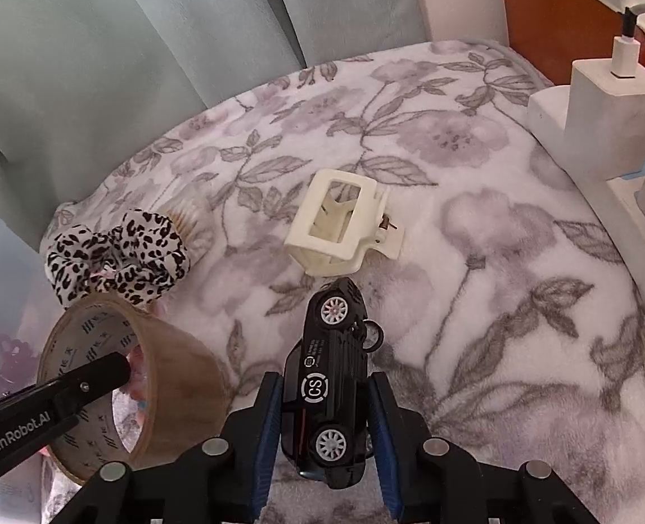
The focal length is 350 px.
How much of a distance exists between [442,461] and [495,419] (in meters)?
0.06

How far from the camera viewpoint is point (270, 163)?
0.26m

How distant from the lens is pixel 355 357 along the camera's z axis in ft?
0.38

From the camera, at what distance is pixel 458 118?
8.36 inches

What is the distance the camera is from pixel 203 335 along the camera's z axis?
0.19 metres

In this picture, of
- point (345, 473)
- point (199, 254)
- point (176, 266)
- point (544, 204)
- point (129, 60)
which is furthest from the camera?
point (129, 60)

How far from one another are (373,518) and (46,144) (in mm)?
489

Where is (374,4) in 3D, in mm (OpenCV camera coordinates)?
(49, -248, 261)

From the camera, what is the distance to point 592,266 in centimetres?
12.6

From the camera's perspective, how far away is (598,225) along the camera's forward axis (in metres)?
0.13

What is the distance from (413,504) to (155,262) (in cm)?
17.9

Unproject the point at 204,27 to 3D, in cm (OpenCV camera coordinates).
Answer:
(-10.6, -21.8, 25.2)

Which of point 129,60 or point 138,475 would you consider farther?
point 129,60

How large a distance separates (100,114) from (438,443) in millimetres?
430

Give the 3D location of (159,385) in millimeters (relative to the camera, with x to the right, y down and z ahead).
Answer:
(-59, 43, 109)

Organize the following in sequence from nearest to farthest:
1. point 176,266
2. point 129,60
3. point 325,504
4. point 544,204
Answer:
point 325,504 < point 544,204 < point 176,266 < point 129,60

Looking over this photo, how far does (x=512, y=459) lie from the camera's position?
99 millimetres

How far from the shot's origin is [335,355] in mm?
109

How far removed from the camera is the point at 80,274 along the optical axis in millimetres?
159

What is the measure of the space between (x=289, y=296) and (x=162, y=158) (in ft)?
0.91

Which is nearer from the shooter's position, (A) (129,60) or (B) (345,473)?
(B) (345,473)

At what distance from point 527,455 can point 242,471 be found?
10.3cm
